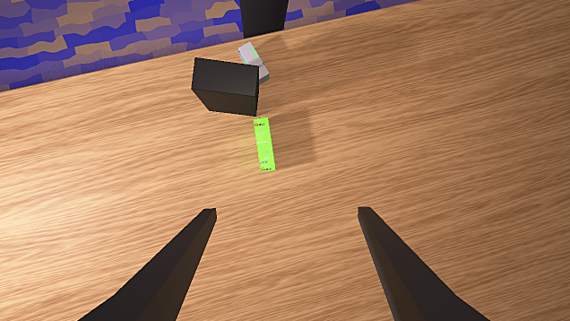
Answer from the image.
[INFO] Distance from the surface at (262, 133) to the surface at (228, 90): 99 millimetres
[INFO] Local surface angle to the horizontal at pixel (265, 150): 0 deg
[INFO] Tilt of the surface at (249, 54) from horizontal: 1 deg
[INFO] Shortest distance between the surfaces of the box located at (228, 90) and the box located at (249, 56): 11 millimetres
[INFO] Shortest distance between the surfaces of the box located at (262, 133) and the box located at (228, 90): 9 millimetres
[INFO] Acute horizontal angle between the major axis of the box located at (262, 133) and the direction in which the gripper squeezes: 82 deg
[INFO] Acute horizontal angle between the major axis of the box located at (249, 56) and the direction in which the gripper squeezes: 60 deg
